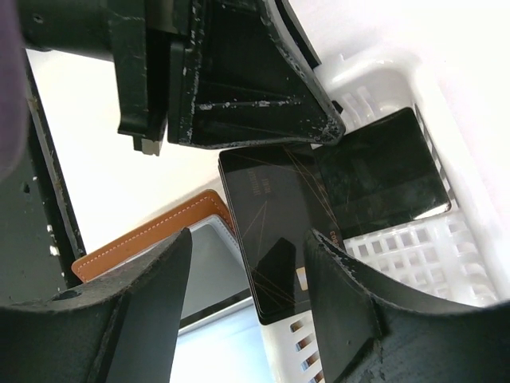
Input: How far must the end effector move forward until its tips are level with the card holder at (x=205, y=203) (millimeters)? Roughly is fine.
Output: 24 mm
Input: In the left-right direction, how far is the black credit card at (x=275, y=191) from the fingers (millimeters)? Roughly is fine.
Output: 14 mm right
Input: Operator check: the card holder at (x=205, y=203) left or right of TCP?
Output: left
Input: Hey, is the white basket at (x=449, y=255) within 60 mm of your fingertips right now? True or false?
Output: false
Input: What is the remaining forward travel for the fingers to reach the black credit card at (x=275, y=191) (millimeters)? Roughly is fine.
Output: 20 mm
